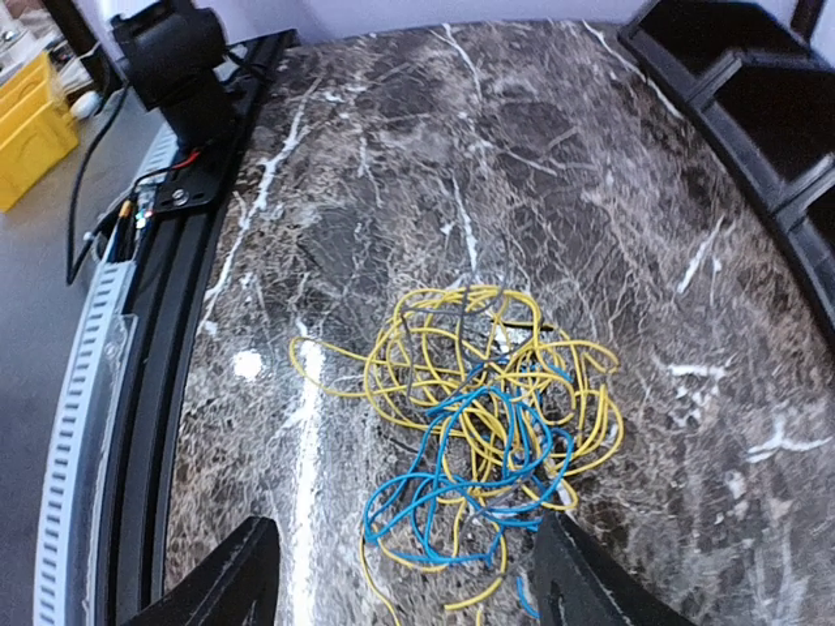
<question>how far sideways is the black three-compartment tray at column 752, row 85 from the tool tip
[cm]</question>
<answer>Centering the tool tip on the black three-compartment tray calls for a sideways translation of 28.1 centimetres right.</answer>
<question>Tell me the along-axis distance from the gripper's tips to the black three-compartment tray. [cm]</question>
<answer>Ignoring sideways offset, the black three-compartment tray is ahead of the fingertips along the approach axis by 24.9 centimetres.</answer>
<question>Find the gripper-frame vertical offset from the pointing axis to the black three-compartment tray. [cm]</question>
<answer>To line the gripper up with the black three-compartment tray in its own frame, it must move 14.6 centimetres up.</answer>
